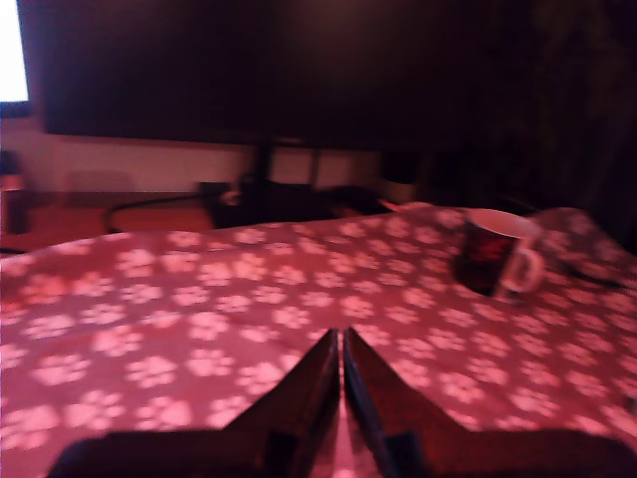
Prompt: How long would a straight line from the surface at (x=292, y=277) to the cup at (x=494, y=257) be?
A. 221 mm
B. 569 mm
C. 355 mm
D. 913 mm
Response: A

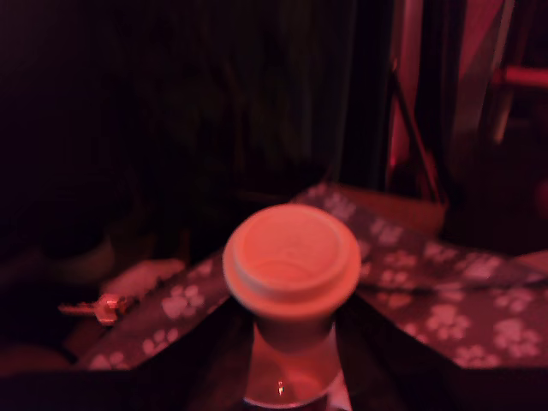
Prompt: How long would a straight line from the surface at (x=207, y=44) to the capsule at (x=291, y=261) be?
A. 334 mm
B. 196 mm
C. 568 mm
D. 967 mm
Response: A

